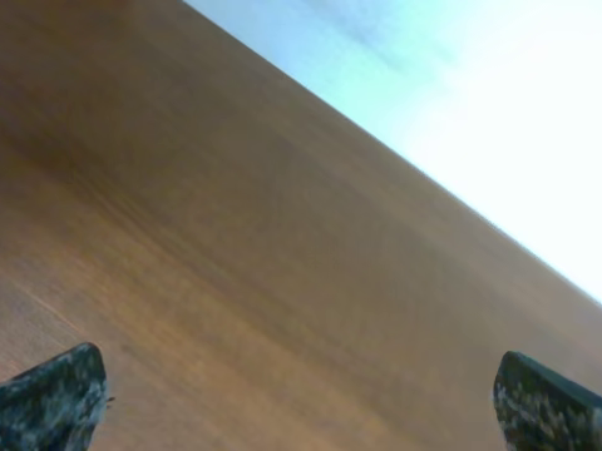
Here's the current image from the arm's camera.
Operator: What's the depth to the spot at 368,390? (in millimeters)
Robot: 401 millimeters
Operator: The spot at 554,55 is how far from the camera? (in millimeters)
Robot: 521 millimeters
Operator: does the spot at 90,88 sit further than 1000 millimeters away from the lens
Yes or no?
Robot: no
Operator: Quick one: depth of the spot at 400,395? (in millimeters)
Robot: 412 millimeters
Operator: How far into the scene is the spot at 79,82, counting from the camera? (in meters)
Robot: 0.492 meters
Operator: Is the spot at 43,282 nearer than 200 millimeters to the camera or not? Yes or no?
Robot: no
